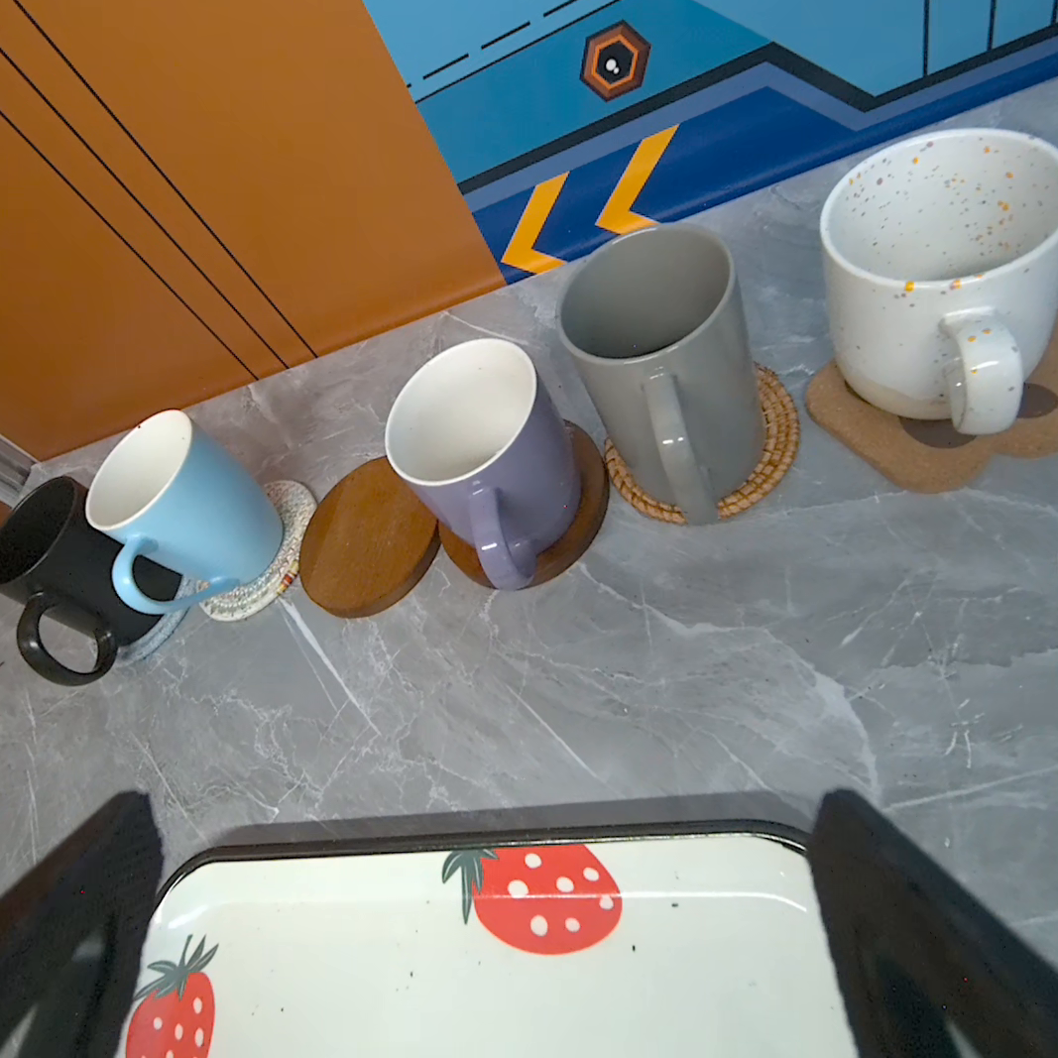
What's your best estimate of how long the lavender cup is? [centimetres]
around 11.6cm
Is the lavender cup's width under 10cm?
yes
How long would a straight line from the tan woven coaster at x=776, y=407 to the lavender cup at x=479, y=419 be? [centimetres]
around 16.5cm
